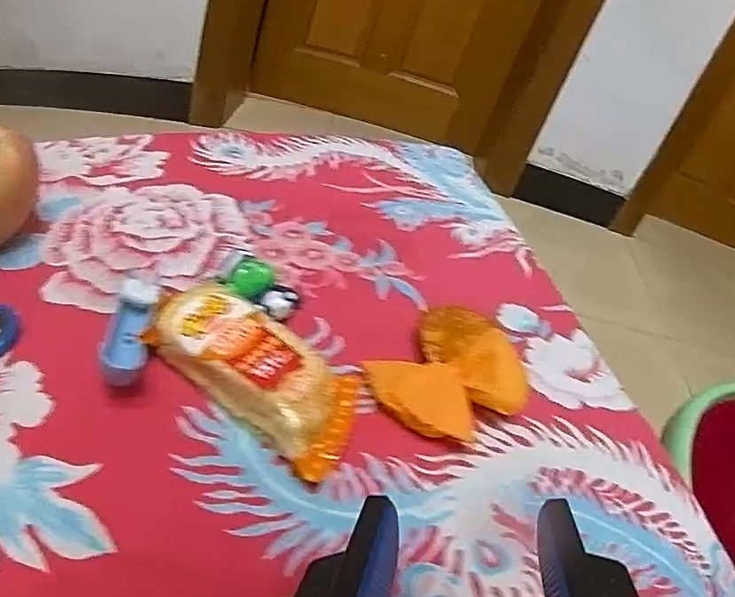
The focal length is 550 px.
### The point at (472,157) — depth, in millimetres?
1726 millimeters

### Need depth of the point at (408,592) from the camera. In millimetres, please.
172 millimeters

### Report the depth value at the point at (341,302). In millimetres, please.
275 millimeters

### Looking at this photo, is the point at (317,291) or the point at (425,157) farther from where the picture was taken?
The point at (425,157)

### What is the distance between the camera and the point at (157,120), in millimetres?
1493 millimeters

